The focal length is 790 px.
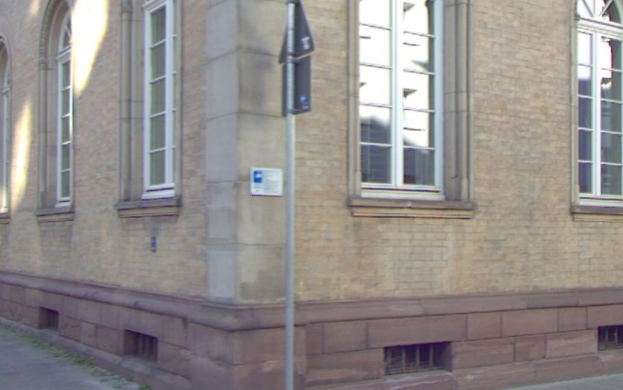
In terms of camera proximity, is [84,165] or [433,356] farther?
[84,165]

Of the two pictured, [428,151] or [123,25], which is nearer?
[428,151]

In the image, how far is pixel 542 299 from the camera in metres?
8.44

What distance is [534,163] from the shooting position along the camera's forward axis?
27.9 feet

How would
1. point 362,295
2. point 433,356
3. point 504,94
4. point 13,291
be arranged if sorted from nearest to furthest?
point 362,295
point 433,356
point 504,94
point 13,291

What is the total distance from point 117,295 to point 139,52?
8.27ft

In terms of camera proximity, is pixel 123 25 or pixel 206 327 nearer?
pixel 206 327

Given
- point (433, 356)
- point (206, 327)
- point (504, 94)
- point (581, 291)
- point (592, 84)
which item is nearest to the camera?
point (206, 327)

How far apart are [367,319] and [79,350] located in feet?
12.2

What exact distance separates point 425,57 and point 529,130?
136cm

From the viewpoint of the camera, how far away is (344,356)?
692 cm

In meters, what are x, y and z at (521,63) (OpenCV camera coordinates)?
(2.20, -1.32, 8.48)

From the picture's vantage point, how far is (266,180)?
6552 mm

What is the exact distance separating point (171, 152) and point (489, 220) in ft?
10.7

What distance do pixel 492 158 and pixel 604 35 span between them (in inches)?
120

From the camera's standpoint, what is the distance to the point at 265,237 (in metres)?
6.52

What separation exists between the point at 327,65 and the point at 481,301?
2776 mm

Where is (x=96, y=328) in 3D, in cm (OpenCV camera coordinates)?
(-240, 142, 866)

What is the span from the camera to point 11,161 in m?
11.9

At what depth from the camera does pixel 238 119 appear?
21.2 ft

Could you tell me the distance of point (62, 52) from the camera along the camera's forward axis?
10.8 meters

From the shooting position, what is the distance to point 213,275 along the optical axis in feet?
21.3

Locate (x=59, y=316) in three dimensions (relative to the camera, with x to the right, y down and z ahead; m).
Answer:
(-3.14, 1.46, 9.69)
